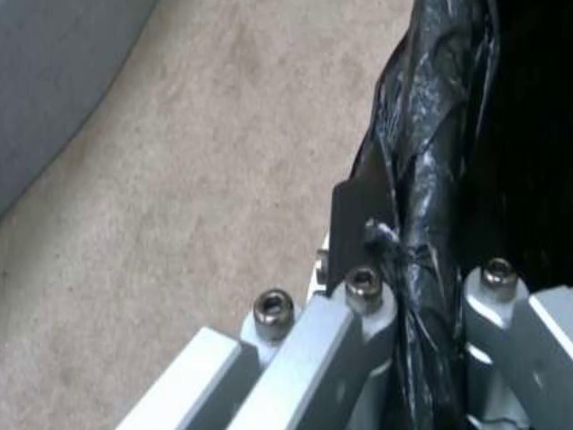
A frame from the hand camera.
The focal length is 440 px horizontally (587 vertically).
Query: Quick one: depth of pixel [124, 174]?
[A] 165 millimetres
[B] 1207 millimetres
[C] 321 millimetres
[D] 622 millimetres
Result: D
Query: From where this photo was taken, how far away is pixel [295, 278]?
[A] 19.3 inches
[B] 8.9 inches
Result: A
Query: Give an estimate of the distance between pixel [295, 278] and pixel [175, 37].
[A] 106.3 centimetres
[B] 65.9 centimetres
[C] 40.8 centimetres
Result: C
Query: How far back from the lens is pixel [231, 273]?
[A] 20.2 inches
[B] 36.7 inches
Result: A
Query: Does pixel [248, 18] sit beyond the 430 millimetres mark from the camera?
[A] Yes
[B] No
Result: A
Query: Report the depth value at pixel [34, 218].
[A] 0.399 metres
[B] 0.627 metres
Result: B
